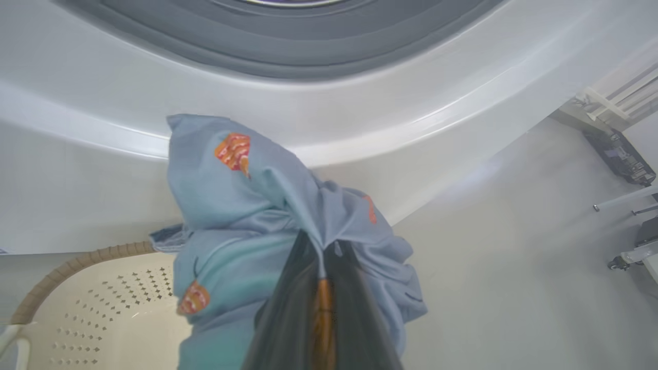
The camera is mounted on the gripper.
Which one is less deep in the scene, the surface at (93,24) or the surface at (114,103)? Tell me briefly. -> The surface at (93,24) is closer.
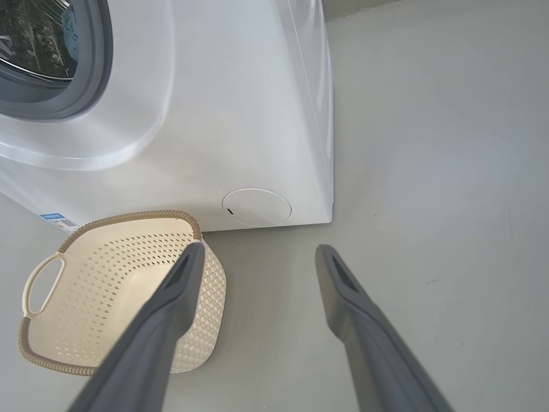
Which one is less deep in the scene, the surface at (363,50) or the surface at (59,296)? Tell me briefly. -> The surface at (59,296) is closer.
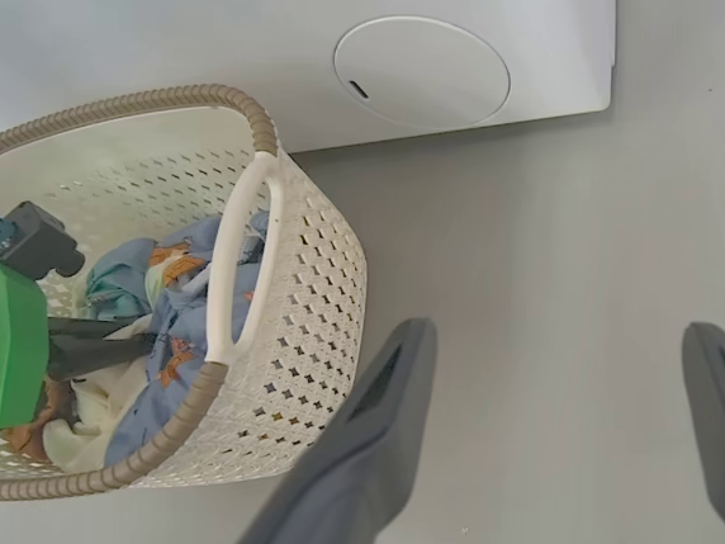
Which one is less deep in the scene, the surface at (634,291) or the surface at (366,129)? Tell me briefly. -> The surface at (634,291) is closer.
